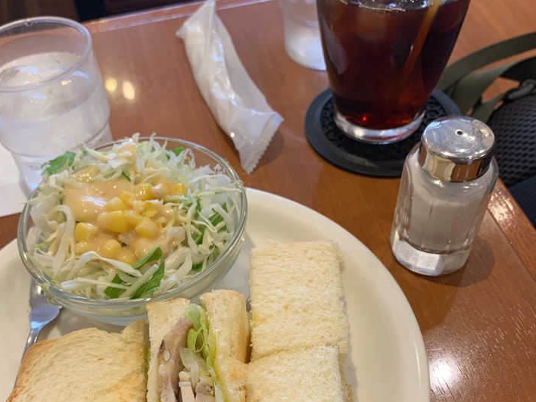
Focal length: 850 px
What's the z-distance of the glass salad bowl from the camera? (Unit: cm) A rough figure will do. Just the number.
39
In this photo, does pixel (413, 51) lie less than 30 cm from the point the shot was taken from? Return a boolean.
False
how far away is the water glass at (40, 89) from the camera in this shot
(Unit: cm) A rough figure will do. Just the number.
43
What depth does the camera see pixel (500, 390) at? (Unit: cm) A rough figure will do. Just the number.
37
